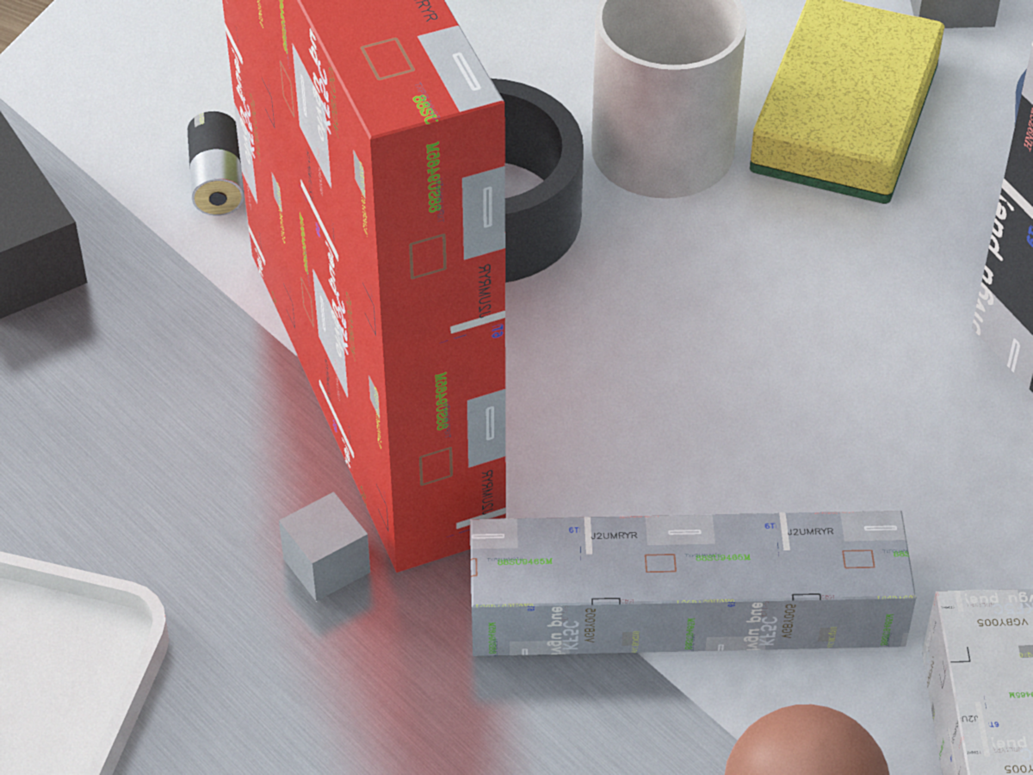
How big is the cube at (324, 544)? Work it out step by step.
Actual size ≈ 3.9 cm
Edges: (304, 507), (346, 584)
Size in pixels = √((346 - 304)² + (584 - 507)²) = 88 px
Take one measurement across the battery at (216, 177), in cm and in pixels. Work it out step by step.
Actual size ≈ 5.5 cm
Edges: (211, 111), (219, 215)
Size in pixels = √((219 - 211)² + (215 - 111)²) = 104 px
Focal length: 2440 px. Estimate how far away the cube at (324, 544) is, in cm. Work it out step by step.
Distance from the camera = focal length · actual size / size in pixels = 2440 · 3.9 / 88 = 108.1 cm
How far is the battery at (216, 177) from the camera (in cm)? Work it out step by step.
Distance from the camera = focal length · actual size / size in pixels = 2440 · 5.5 / 104 = 129.0 cm
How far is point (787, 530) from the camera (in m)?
1.051
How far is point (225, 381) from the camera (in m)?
1.155
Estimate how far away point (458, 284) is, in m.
0.957
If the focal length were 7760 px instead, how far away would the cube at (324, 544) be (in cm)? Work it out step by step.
Distance from the camera = focal length · actual size / size in pixels = 7760 · 3.9 / 88 = 343.9 cm
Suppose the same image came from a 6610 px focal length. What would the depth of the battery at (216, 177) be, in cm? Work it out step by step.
Distance from the camera = focal length · actual size / size in pixels = 6610 · 5.5 / 104 = 349.6 cm
